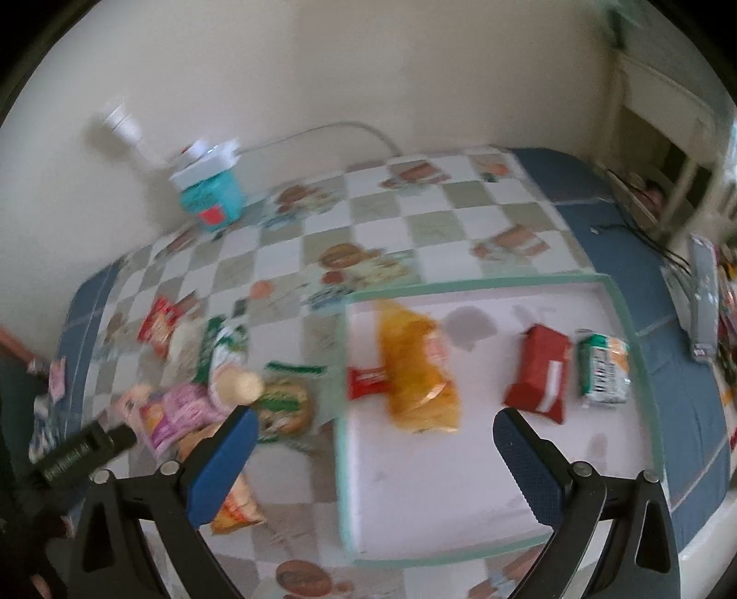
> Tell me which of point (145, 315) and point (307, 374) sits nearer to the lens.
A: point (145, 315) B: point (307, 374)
B
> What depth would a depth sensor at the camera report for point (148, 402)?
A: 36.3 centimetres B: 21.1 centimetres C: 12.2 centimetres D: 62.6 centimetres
B
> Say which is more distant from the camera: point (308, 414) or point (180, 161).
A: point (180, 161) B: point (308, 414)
A
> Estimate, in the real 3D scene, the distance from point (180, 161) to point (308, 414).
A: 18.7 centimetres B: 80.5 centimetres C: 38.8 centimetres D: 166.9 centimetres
C
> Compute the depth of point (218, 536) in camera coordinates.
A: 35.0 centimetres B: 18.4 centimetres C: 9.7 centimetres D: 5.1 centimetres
B
